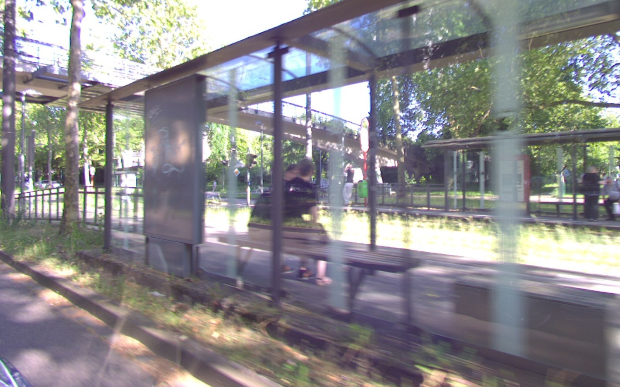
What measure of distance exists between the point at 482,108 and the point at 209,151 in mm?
20980

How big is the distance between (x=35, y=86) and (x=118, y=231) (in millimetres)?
12451

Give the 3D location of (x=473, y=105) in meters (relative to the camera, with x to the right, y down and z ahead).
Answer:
(9.02, -4.74, 22.06)

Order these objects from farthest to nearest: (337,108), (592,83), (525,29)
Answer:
1. (592,83)
2. (337,108)
3. (525,29)

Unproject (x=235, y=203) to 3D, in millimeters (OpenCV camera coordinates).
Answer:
(-740, 95, 4168)

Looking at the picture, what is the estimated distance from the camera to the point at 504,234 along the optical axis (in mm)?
10464

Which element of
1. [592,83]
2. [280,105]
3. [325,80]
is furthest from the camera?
[592,83]

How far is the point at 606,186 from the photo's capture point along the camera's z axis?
11.2 m

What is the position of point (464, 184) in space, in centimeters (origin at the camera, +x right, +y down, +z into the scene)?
(583, -34, 1525)

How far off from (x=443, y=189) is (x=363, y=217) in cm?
2794

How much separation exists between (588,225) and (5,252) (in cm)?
1262

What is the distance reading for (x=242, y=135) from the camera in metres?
4.17

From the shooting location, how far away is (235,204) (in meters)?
4.17

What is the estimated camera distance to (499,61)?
7.36 feet

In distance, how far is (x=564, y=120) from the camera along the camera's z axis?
1586 inches

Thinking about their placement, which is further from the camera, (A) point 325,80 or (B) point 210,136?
(A) point 325,80

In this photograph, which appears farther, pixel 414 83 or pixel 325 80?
pixel 325 80

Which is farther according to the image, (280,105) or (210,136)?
(210,136)

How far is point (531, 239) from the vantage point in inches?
317

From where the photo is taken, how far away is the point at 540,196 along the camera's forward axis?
7.18ft

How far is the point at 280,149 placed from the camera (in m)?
3.61

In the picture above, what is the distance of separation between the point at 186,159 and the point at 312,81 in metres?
1.91

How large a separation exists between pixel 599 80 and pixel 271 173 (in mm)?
21617
